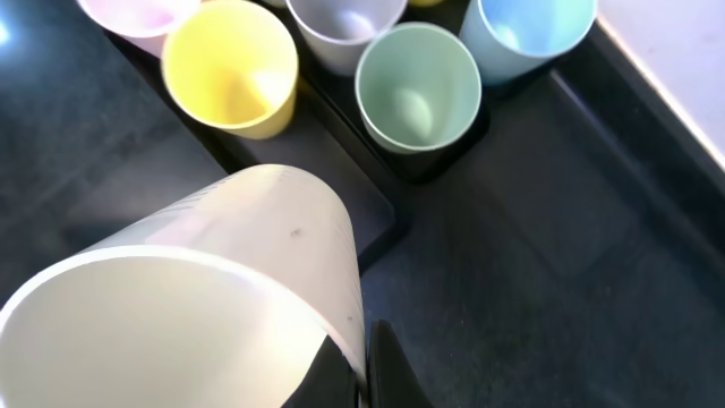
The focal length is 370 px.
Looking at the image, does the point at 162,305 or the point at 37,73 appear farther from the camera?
the point at 37,73

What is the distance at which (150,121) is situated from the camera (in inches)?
11.60

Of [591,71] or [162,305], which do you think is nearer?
[162,305]

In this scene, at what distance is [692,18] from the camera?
31.9 centimetres

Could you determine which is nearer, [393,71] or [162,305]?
[162,305]

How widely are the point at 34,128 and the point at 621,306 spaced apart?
0.504 metres

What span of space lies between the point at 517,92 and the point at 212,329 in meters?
0.292

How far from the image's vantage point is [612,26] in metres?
0.316

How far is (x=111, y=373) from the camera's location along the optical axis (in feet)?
0.323

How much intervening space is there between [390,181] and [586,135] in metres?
0.172

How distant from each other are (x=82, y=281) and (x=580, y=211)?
33.9 centimetres

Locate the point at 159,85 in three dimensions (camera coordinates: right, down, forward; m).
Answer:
(-0.161, -0.098, 0.294)

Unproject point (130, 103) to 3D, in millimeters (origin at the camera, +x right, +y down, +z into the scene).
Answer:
(-183, -83, 294)

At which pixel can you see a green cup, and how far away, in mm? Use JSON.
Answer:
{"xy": [418, 86], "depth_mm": 283}

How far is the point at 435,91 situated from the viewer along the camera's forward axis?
27.6 cm

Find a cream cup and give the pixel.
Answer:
[194,312]

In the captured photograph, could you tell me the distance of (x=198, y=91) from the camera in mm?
231

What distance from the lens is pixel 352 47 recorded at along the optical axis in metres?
0.238

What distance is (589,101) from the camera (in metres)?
0.312
